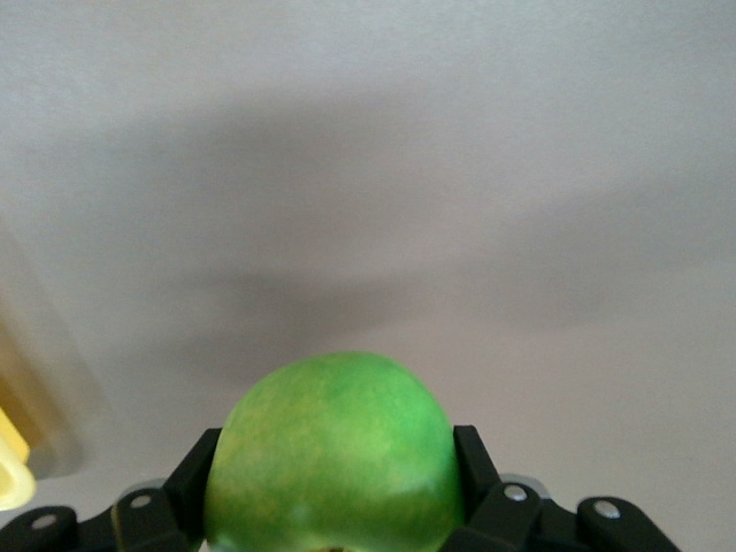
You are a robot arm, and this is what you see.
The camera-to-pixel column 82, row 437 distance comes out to 35 centimetres.
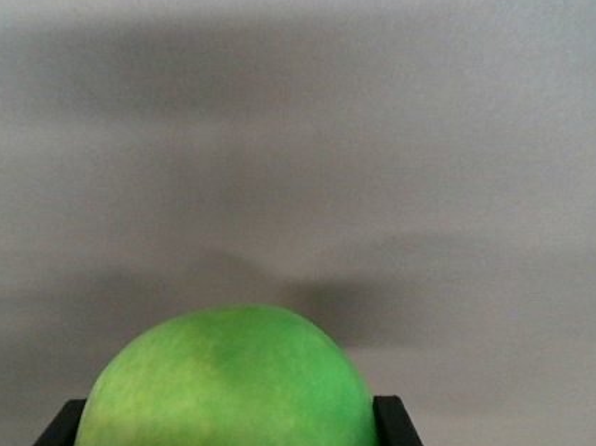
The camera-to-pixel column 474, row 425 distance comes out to 23 centimetres.
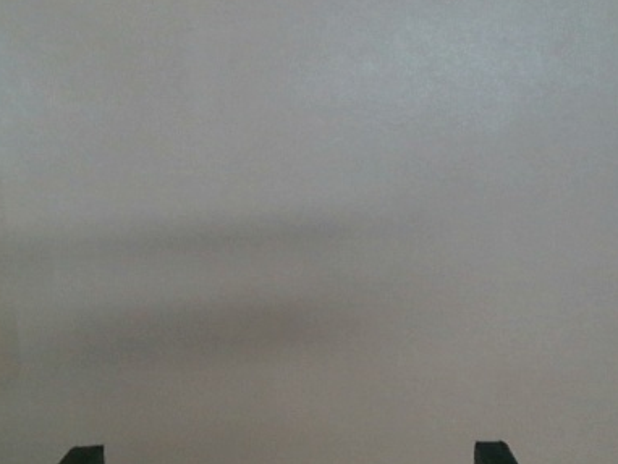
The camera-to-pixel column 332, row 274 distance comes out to 62 centimetres.
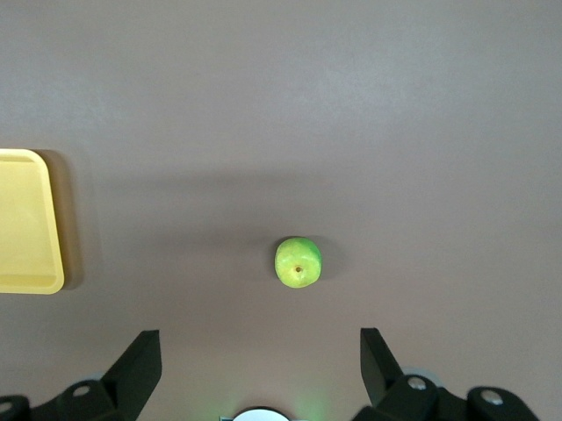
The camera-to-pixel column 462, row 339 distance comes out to 63 centimetres.
